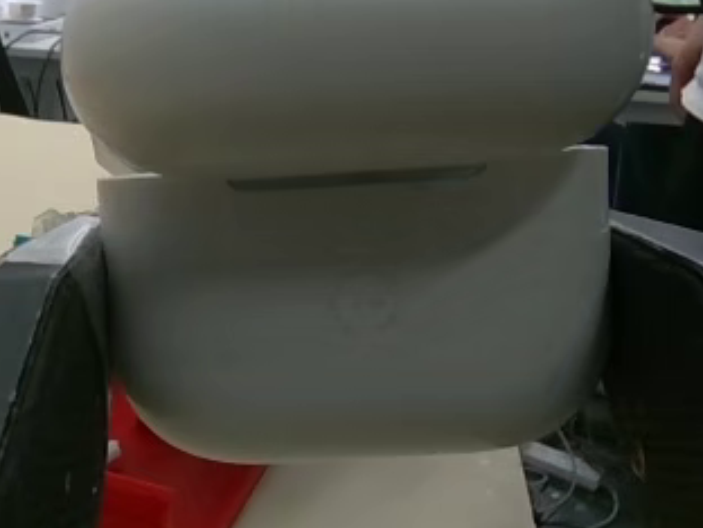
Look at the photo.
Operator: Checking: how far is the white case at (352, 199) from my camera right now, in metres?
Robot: 0.085 metres.
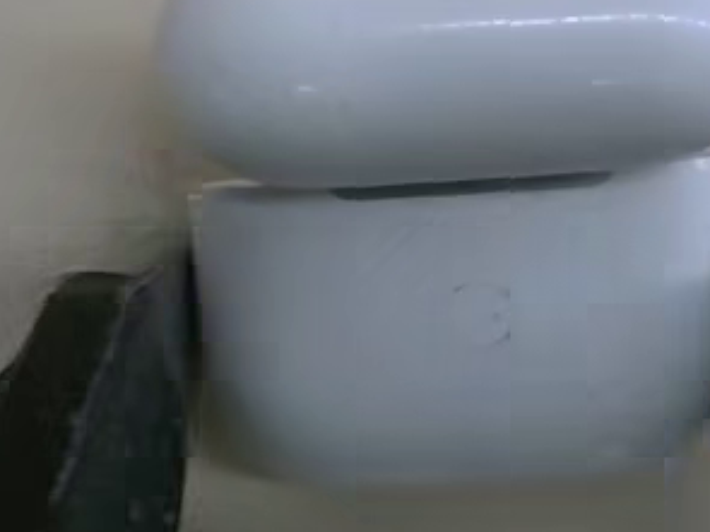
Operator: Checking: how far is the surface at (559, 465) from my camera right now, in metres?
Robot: 0.087 metres.
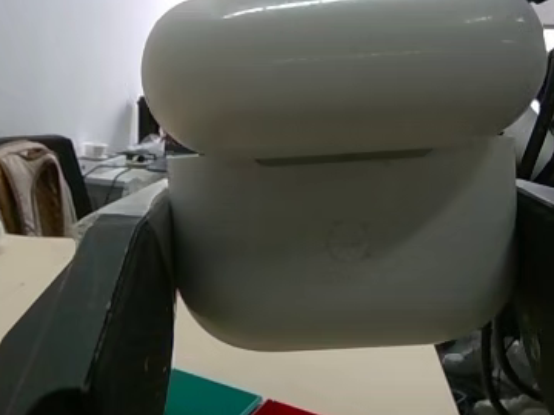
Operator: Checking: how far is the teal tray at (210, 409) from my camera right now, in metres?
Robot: 0.376 metres.
